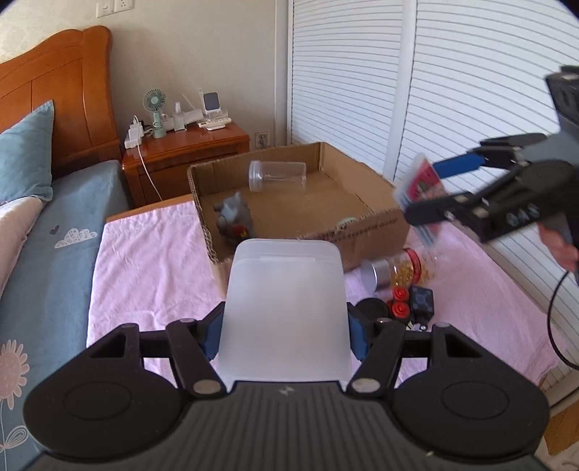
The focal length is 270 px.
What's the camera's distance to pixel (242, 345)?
110 mm
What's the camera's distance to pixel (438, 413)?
45 mm
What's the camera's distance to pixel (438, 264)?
334 mm
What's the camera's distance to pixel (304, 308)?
121 mm
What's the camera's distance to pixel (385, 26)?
555 mm
